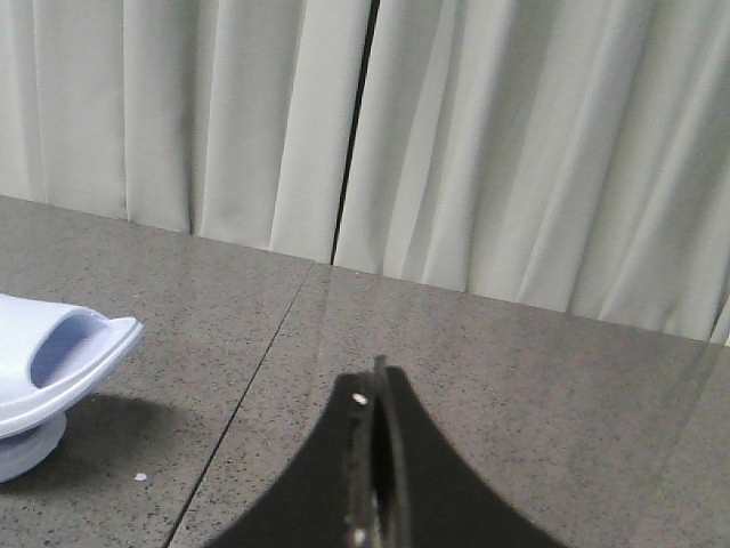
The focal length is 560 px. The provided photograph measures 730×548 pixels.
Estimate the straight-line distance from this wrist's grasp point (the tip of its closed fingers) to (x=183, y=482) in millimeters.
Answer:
313

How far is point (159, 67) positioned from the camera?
69.5 cm

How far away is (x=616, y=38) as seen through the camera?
63.3cm

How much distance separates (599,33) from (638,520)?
0.507 meters

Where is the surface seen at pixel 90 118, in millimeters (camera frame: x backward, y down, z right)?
(-736, -185, -351)

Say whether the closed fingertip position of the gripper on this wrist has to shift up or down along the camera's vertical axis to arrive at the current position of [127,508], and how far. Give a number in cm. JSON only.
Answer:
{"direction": "down", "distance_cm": 12.2}

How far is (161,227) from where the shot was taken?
78.6 centimetres

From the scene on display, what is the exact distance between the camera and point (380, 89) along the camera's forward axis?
67.2 cm

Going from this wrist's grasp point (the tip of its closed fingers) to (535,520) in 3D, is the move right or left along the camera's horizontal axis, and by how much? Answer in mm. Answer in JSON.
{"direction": "right", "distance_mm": 122}

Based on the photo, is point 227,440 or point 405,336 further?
point 405,336

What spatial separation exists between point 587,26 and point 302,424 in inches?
21.24

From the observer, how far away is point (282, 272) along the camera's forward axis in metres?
0.725

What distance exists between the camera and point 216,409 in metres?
0.454

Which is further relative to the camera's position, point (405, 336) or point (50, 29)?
point (50, 29)

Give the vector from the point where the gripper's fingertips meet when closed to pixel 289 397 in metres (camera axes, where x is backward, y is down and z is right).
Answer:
(-0.369, 0.086, -0.065)

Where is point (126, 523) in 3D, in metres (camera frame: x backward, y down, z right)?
(-0.343, 0.159, -0.142)

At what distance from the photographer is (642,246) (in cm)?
72.0

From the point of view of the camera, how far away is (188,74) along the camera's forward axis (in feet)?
2.351

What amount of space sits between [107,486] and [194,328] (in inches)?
8.31

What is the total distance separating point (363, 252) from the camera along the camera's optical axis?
0.764 m

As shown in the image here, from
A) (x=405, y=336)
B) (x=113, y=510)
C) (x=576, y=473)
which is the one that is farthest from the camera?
(x=405, y=336)

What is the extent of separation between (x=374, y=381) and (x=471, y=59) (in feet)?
2.073

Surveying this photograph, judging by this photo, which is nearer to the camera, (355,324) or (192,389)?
(192,389)

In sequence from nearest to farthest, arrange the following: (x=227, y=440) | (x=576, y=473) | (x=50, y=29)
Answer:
(x=227, y=440), (x=576, y=473), (x=50, y=29)

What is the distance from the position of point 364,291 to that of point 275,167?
0.678ft

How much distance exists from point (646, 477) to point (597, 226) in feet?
1.141

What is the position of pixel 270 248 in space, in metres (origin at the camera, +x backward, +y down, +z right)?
(-0.783, -0.018, -0.126)
